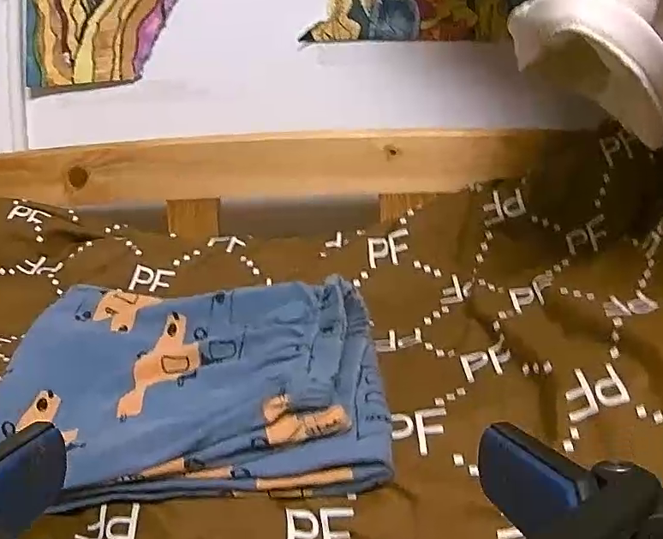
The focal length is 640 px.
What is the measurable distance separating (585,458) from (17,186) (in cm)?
52.5

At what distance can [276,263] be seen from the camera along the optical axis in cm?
52.2

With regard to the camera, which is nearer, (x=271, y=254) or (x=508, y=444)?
(x=508, y=444)

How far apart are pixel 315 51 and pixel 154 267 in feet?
0.849

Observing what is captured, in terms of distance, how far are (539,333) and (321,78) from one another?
1.160 feet

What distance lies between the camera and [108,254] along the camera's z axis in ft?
1.670

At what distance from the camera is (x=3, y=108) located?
0.600 metres

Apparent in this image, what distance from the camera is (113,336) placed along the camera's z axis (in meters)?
0.377

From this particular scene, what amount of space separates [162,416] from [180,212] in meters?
0.290

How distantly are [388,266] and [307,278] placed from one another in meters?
0.063

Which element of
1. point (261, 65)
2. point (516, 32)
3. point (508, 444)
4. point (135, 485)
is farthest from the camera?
point (261, 65)

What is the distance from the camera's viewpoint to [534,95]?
1.945ft

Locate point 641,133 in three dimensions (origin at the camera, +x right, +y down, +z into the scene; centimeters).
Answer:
(19.4, -8.4, 35.9)

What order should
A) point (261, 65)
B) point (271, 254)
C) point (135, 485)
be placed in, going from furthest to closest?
point (261, 65), point (271, 254), point (135, 485)

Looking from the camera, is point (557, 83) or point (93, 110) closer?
point (557, 83)

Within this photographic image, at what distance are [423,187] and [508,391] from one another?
26.3cm

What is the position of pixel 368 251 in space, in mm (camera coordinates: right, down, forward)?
(29, -14, 489)

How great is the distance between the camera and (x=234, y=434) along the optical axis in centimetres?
28.5

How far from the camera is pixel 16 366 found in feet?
1.135

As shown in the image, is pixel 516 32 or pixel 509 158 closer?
pixel 516 32

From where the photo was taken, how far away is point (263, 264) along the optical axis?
519 millimetres

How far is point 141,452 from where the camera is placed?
280 millimetres

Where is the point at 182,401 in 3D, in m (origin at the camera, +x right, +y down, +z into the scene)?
(-0.074, 0.066, 0.311)
